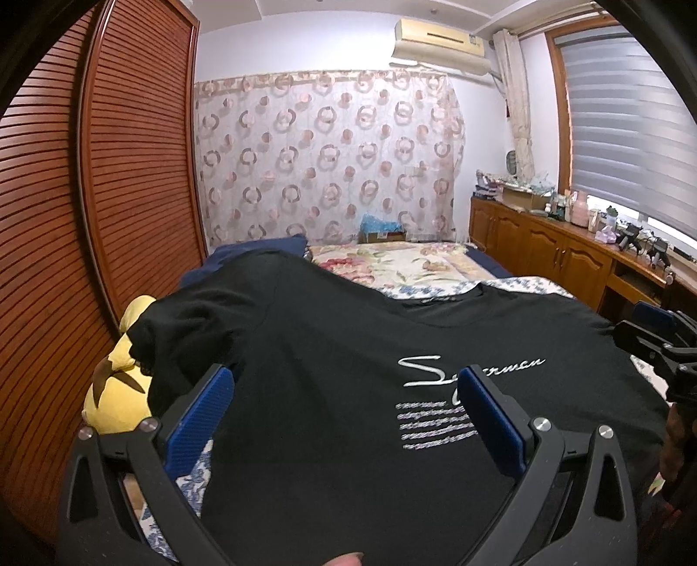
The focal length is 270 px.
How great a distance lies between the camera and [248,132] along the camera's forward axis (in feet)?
5.613

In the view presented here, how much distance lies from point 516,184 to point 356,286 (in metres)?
1.924

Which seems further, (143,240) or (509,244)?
(509,244)

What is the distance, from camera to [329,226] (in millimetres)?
2130

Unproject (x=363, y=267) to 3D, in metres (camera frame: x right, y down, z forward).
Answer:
(0.085, -0.106, 1.273)

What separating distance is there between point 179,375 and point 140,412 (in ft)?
0.862

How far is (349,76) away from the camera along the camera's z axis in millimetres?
1603

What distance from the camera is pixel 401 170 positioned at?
6.527 feet

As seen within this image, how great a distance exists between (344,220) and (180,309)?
6.541 ft

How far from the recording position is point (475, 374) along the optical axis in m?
0.099

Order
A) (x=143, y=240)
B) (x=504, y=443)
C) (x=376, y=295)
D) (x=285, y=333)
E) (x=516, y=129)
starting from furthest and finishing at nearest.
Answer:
(x=516, y=129) > (x=143, y=240) > (x=376, y=295) > (x=285, y=333) > (x=504, y=443)

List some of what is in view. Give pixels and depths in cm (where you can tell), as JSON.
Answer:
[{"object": "slatted wooden wardrobe", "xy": [87, 196]}, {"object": "yellow plush toy", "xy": [118, 383]}, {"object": "black T-shirt", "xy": [331, 348], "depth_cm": 28.3}]

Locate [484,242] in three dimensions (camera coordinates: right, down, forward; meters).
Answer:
(1.198, -0.406, 2.068)

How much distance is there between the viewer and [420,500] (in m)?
0.144

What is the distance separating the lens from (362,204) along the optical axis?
2.088 meters

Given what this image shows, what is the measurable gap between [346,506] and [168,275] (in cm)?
100.1

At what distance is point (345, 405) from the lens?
22.9cm

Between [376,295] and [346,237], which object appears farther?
[346,237]
